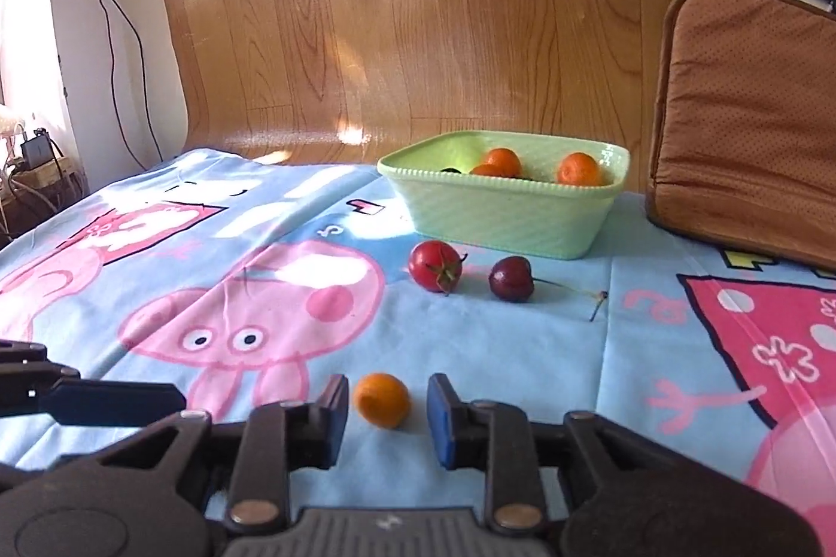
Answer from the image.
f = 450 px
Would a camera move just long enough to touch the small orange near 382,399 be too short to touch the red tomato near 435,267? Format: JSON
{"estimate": "yes"}

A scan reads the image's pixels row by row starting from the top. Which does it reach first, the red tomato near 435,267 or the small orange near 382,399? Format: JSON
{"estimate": "the red tomato"}

